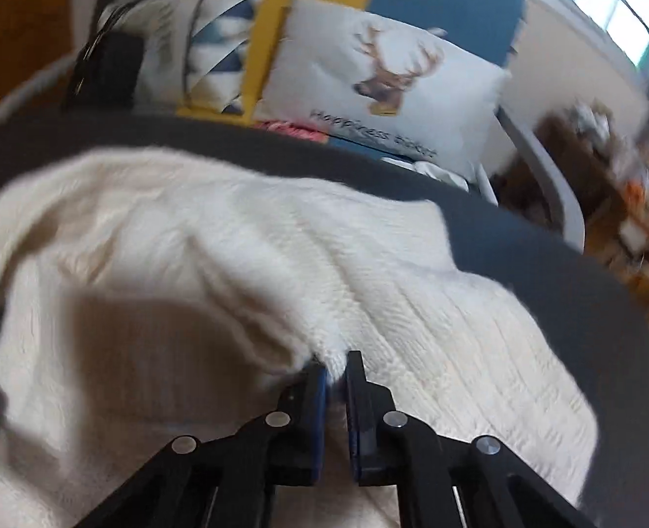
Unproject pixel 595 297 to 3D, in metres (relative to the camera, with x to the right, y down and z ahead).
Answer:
(0.359, 0.038, 0.282)

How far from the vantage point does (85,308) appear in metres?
0.115

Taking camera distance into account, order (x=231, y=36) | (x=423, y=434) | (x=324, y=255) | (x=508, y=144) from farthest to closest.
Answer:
1. (x=508, y=144)
2. (x=231, y=36)
3. (x=324, y=255)
4. (x=423, y=434)

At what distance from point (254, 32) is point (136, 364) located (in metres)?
0.743

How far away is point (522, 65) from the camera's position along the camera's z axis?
2.356 feet

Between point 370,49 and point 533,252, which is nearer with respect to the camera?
point 533,252

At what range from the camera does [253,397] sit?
11.0 cm

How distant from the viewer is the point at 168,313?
0.123 m

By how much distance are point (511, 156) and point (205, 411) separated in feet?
4.225

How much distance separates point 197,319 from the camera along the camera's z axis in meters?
0.124

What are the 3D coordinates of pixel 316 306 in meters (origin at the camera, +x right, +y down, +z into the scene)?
(-0.003, 0.018, 0.128)

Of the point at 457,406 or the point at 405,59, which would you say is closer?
the point at 457,406

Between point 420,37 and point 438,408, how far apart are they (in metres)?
0.719

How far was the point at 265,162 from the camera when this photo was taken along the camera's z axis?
0.280 m

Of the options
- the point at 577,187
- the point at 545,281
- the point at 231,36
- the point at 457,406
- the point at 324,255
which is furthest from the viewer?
the point at 577,187

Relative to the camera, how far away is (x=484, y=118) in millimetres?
597

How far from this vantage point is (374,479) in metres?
0.061

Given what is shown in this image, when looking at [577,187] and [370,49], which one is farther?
[577,187]

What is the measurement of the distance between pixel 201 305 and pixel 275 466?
84 mm

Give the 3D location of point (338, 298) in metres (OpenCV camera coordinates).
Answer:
(0.006, 0.015, 0.135)

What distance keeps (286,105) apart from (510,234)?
505 millimetres

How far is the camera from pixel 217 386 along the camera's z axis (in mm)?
112

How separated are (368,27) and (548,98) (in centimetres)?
78.8
